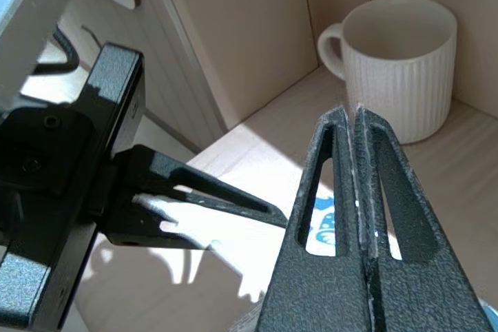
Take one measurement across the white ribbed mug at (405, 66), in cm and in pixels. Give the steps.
Physical size ~ 12.5 cm
Endpoints: (366, 3), (441, 125)
Apparent size = sqrt((441 - 366)**2 + (125 - 3)**2) = 143 px
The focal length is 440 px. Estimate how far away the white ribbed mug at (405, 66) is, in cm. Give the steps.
Distance from the camera = focal length * physical size / apparent size = 440 * 12.5 / 143 = 38.5 cm
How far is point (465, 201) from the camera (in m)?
0.347
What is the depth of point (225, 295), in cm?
32.3
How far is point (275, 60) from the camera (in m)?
0.440
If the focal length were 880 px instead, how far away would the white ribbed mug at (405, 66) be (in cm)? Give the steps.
Distance from the camera = focal length * physical size / apparent size = 880 * 12.5 / 143 = 76.9 cm
